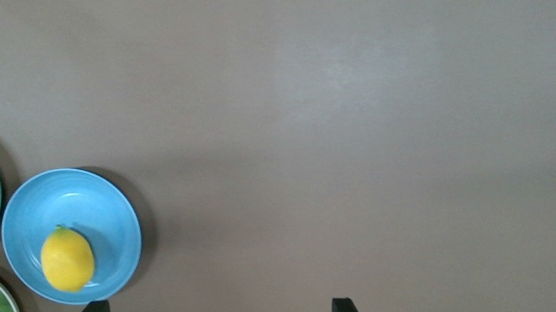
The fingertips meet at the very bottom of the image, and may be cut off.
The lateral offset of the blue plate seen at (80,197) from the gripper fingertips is 22 cm to the left.
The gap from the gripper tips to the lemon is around 40 cm.
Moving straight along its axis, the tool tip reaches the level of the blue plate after 37 cm.
